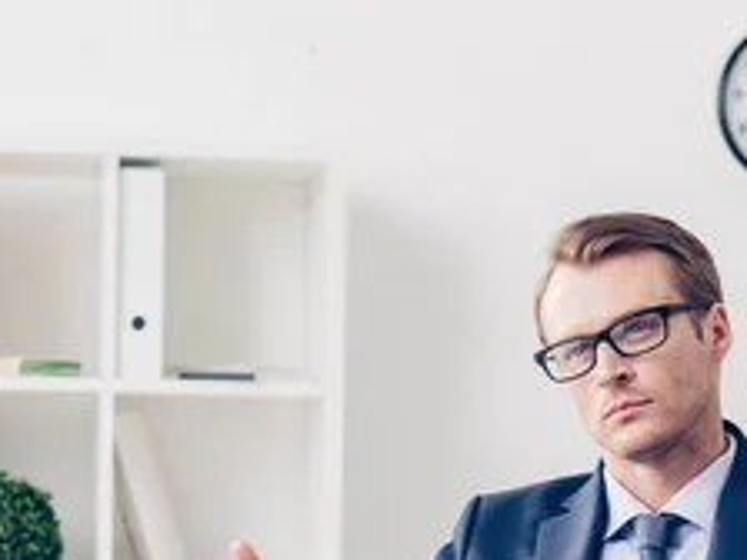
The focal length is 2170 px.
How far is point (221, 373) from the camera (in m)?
3.546
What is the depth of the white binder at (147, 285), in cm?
349.2
